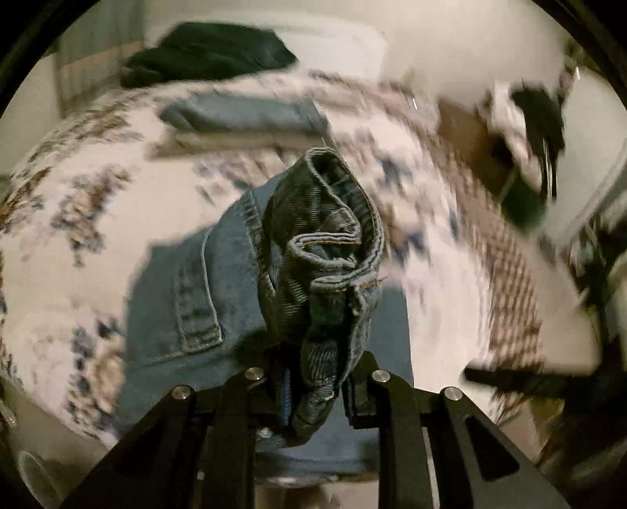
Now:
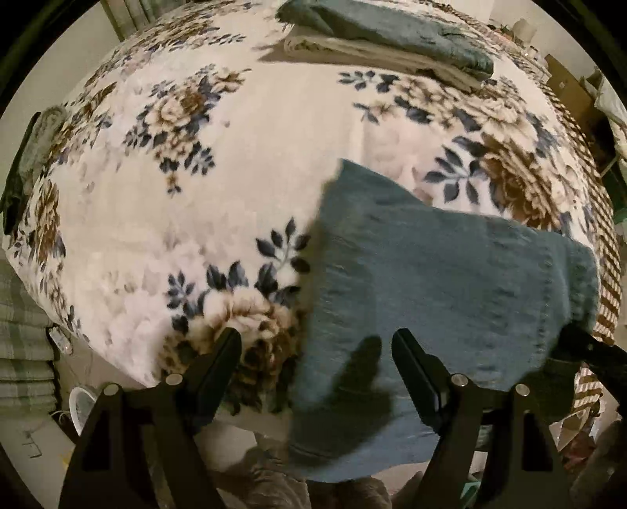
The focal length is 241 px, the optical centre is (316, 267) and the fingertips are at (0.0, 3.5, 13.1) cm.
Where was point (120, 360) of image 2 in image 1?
[43, 396]
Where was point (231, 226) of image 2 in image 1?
[112, 291]
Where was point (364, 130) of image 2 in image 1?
[200, 213]
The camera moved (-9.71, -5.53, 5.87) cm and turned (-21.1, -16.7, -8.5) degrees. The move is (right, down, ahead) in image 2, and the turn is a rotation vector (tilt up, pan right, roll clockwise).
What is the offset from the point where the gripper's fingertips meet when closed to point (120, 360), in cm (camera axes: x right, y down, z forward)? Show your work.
In image 1: (43, 396)
Lens distortion: too large to triangulate
Depth by eye ≈ 19.1 cm
Right of the camera ≈ -22.4 cm
Down from the camera ≈ 10.6 cm
Offset = (right, down, depth) - fingertips = (-22.4, 10.6, 19.1) - (0.0, 3.5, 13.1) = (-22.4, 7.1, 6.0) cm
Is that point where the fingertips would close? no
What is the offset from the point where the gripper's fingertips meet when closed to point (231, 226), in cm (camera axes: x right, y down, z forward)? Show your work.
In image 1: (112, 291)
Lens distortion: too large to triangulate
Depth by eye ≈ 20.6 cm
Right of the camera ≈ -7.7 cm
Down from the camera ≈ -3.8 cm
Offset = (right, down, depth) - fingertips = (-7.7, -3.8, 20.6) - (0.0, 3.5, 13.1) = (-7.7, -7.3, 7.5) cm
Is that point where the fingertips would close? no
